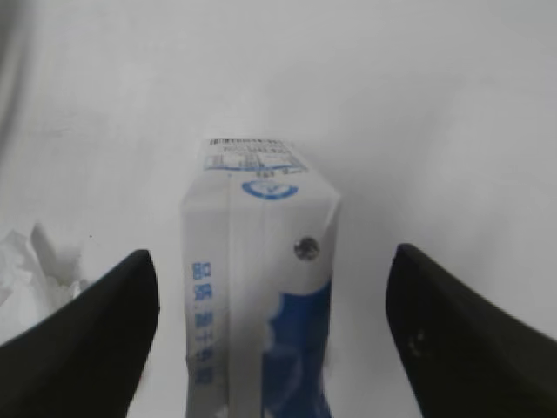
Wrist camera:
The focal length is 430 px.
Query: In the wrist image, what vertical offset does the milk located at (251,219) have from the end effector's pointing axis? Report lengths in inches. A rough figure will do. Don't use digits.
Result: Up: one inch
